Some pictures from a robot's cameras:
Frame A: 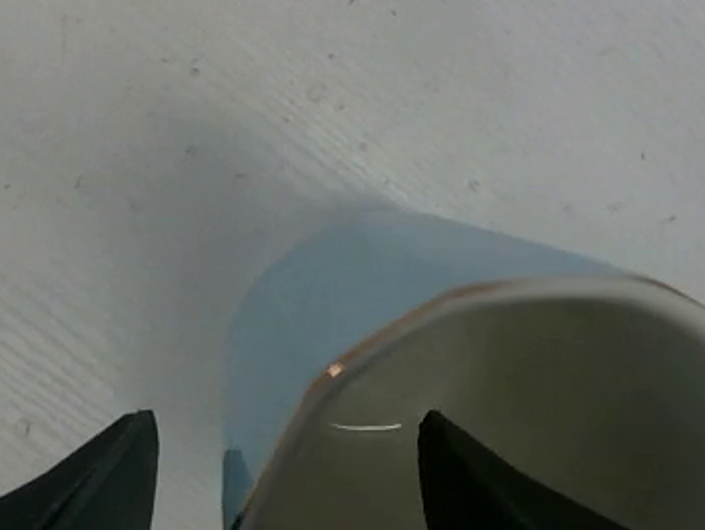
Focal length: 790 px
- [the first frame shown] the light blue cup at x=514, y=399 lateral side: right
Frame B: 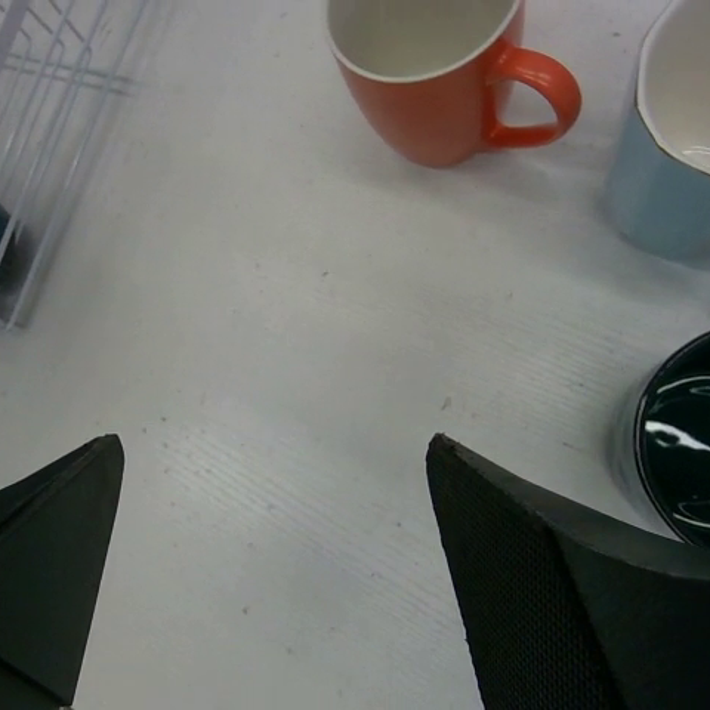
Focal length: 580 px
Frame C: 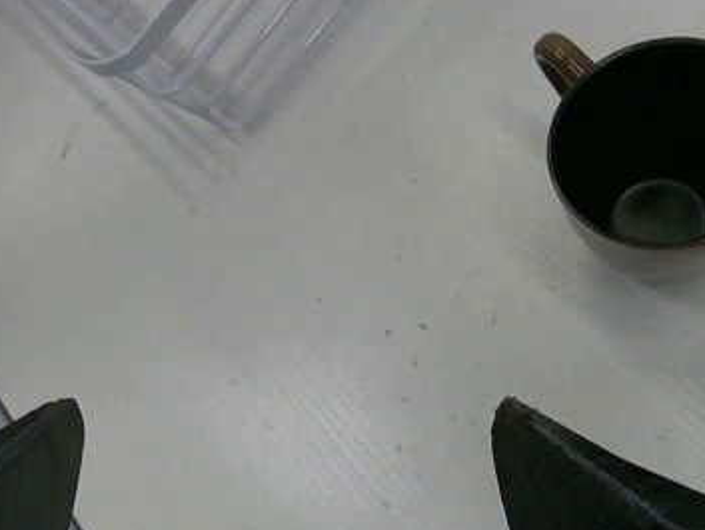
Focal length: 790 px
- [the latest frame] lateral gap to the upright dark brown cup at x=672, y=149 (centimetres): 14 to the right
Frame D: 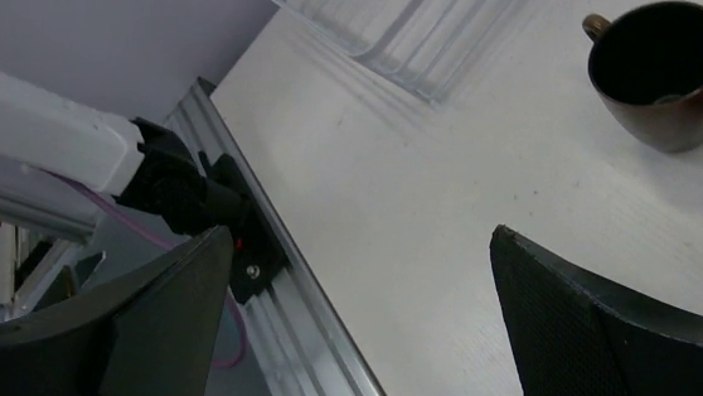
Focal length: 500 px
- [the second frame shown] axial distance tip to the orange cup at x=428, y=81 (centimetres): 15
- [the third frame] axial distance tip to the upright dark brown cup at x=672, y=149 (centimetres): 14
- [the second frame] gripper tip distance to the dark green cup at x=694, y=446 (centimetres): 22
